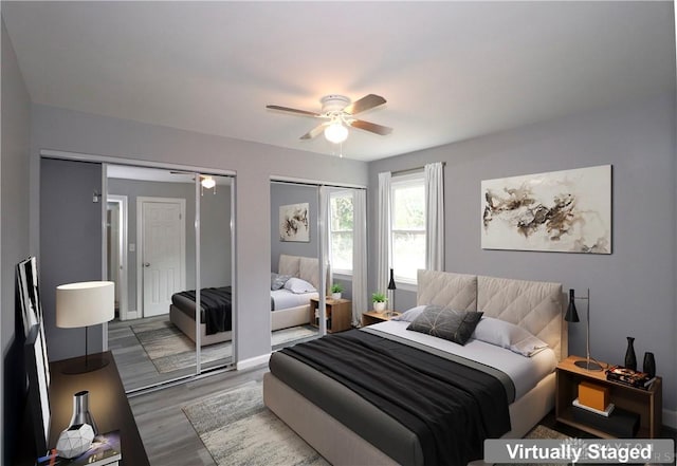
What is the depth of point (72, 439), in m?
1.40
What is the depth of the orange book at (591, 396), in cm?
264.5
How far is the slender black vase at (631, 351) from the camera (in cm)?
265.8
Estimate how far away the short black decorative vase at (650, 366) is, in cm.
254.5
